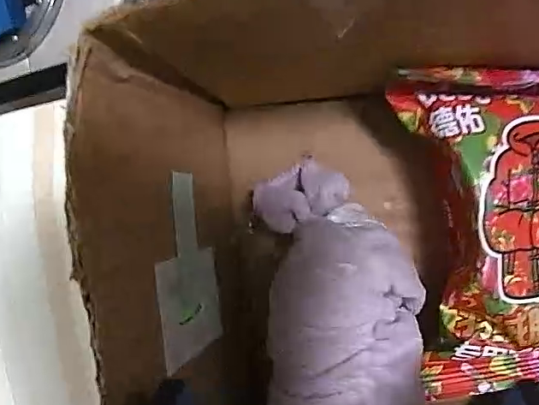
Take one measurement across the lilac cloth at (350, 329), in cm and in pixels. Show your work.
Physical span ≈ 4.7 cm
Edges: (268, 326), (419, 332)
Span in pixels = √((419 - 268)² + (332 - 326)²) = 151 px
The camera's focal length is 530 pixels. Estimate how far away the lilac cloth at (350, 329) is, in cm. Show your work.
Depth = focal length × physical span / span in pixels = 530 × 4.7 / 151 = 16.5 cm
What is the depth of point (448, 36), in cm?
11.8
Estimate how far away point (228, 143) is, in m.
0.185
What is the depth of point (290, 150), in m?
0.187
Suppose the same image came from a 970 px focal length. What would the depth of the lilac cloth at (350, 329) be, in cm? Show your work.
Depth = focal length × physical span / span in pixels = 970 × 4.7 / 151 = 30.2 cm
